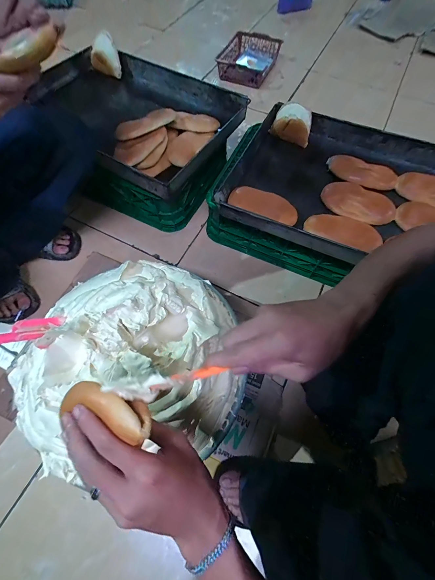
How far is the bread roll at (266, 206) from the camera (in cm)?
64.1
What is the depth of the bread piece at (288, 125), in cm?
72.6
